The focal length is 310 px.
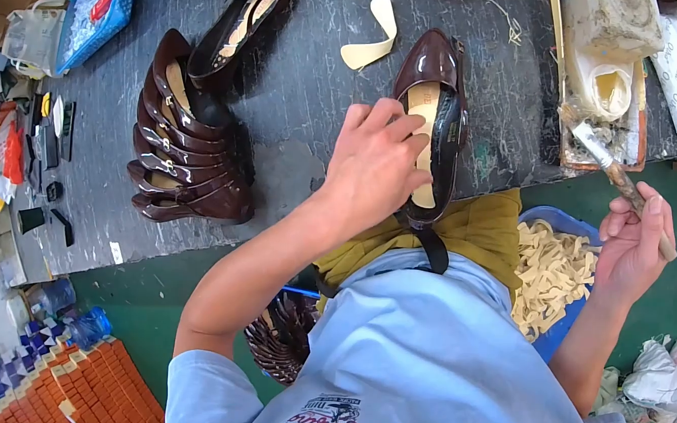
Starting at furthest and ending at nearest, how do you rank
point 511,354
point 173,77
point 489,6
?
1. point 173,77
2. point 489,6
3. point 511,354

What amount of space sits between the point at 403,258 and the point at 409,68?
276mm

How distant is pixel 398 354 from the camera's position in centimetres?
31.0

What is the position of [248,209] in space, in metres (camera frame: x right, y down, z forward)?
(-0.137, -0.003, 0.460)

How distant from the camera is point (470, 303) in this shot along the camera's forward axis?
352mm

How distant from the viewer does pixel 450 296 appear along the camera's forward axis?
36.6 cm

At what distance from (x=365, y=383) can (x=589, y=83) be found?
43.5 centimetres

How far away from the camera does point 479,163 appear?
366 millimetres

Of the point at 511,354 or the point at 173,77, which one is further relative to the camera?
the point at 173,77

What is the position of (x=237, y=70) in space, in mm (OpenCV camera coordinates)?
(-166, -213, 435)

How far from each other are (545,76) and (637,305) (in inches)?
57.52

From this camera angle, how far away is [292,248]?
0.950 feet

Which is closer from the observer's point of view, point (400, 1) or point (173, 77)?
point (400, 1)

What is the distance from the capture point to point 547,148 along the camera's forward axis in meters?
0.334

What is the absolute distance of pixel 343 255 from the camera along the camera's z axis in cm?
52.8

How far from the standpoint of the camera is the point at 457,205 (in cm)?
51.3

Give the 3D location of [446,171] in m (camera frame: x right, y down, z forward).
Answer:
(0.131, -0.049, 0.361)

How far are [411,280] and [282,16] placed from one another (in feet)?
1.395

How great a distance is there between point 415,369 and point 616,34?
0.417 meters

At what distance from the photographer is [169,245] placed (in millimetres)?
549

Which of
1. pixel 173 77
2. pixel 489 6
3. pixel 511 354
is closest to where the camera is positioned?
pixel 511 354

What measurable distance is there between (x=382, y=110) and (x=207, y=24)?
38.0 cm
